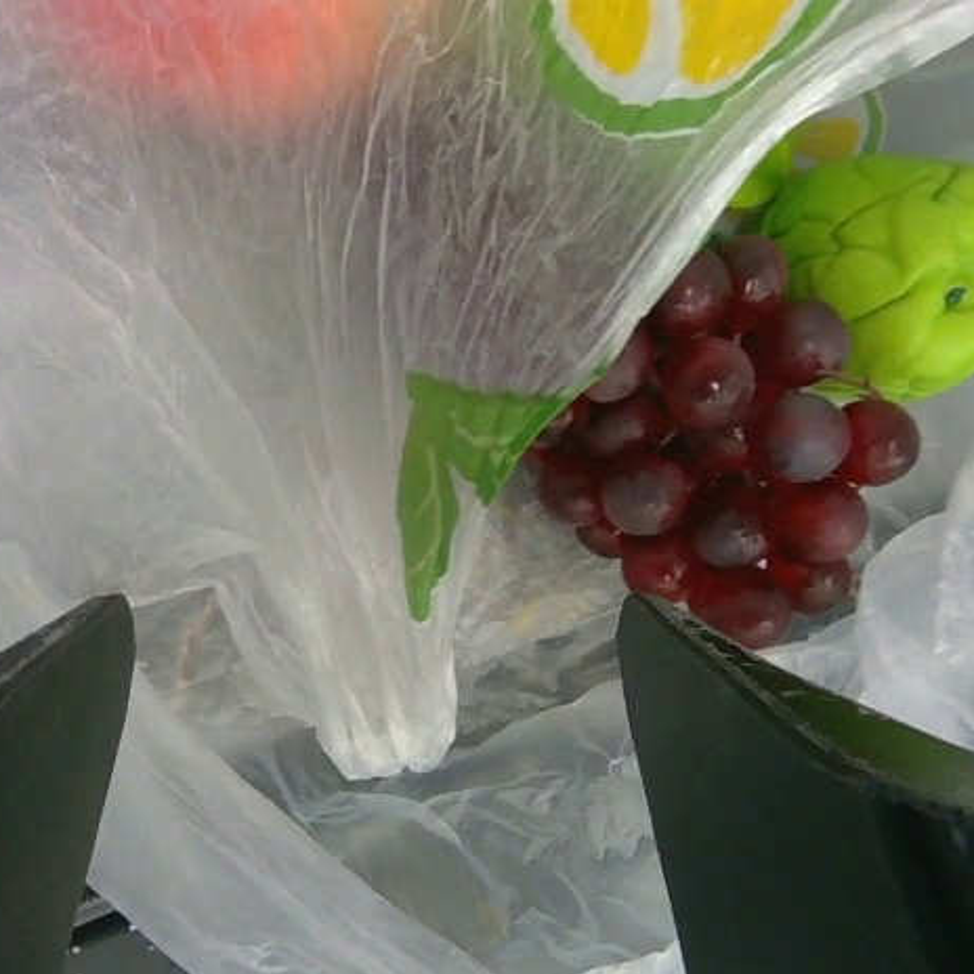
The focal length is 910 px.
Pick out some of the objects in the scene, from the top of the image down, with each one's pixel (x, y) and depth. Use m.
red round object: [756, 265], 0.211 m
red round object: [695, 301], 0.201 m
red round object: [796, 345], 0.207 m
red round object: [624, 376], 0.205 m
red round object: [706, 380], 0.201 m
red round object: [639, 422], 0.217 m
red round object: [884, 437], 0.203 m
red round object: [805, 437], 0.199 m
red round object: [725, 448], 0.214 m
red grape bunch: [706, 460], 0.219 m
red round object: [567, 485], 0.236 m
red round object: [639, 494], 0.218 m
red round object: [826, 521], 0.208 m
red round object: [599, 538], 0.245 m
red round object: [664, 565], 0.232 m
red round object: [817, 588], 0.218 m
red round object: [744, 605], 0.223 m

